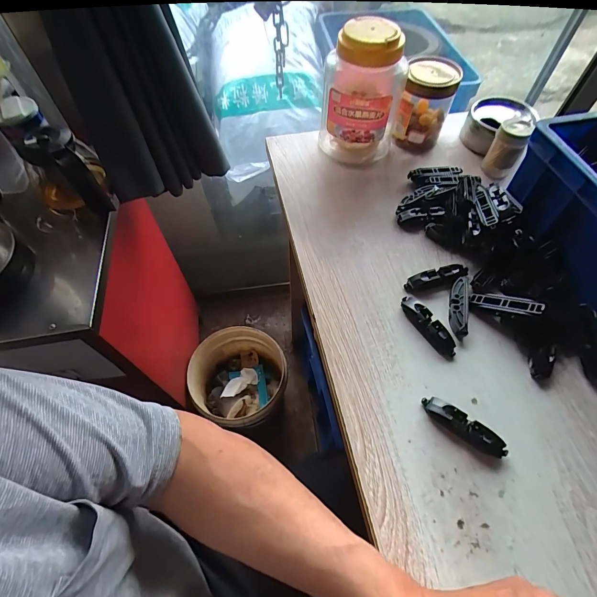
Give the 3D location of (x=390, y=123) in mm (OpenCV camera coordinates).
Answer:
(143, -273, 526)

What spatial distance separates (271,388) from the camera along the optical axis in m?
1.05

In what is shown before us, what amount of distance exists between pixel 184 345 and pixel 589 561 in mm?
848

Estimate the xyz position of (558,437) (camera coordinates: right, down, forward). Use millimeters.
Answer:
(256, 137, 332)

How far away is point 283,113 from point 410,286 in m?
0.77

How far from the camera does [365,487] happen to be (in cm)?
30.9

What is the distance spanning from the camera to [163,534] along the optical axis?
0.34m

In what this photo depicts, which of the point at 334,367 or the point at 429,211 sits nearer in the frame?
the point at 334,367

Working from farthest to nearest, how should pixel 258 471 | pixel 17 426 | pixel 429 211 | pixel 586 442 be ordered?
pixel 429 211
pixel 586 442
pixel 258 471
pixel 17 426

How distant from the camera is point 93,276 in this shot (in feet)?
1.89

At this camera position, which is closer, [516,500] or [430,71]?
[516,500]

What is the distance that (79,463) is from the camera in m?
0.23

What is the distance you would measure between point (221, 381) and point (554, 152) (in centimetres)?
93.7

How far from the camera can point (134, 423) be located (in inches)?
10.71

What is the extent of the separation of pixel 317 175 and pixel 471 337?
327 mm

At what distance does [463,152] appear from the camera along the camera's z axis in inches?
22.81

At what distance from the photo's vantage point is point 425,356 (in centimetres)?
37.8

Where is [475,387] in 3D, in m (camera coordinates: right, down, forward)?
(0.188, 0.095, 0.359)

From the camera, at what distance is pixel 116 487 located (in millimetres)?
246

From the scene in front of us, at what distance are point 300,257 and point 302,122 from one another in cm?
77.9

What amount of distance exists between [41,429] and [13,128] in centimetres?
49.5

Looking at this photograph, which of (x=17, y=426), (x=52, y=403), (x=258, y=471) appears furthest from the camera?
(x=258, y=471)

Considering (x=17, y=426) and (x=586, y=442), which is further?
(x=586, y=442)
